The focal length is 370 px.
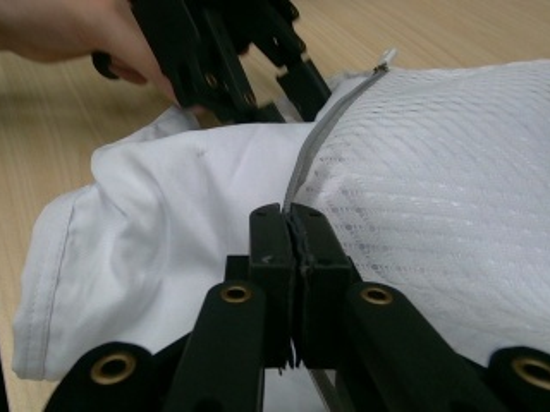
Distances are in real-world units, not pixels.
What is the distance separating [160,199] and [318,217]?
8.5cm

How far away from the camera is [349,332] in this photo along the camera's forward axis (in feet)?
0.22

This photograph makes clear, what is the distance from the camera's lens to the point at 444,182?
0.16 metres

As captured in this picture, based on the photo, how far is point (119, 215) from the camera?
6.22 inches

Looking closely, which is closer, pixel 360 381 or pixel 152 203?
pixel 360 381

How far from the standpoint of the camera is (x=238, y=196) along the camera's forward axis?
0.475 ft

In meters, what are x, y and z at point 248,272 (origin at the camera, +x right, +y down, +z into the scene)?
(-0.006, 0.014, 0.076)

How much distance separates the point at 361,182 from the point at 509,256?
0.234 feet

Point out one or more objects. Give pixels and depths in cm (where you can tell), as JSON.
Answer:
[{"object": "white mesh laundry bag", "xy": [470, 191]}, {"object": "white garment", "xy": [143, 232], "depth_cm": 15.8}]

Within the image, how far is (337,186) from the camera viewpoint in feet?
0.50

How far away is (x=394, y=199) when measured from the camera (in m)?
0.16

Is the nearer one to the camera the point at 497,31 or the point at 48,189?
the point at 48,189

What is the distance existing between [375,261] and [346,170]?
0.04m

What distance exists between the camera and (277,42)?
217 millimetres

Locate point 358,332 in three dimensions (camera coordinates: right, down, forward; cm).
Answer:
(1.4, 2.1, 6.4)

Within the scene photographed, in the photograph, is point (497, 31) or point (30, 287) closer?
point (30, 287)

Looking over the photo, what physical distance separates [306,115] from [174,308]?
0.14 m

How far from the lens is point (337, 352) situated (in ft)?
0.25
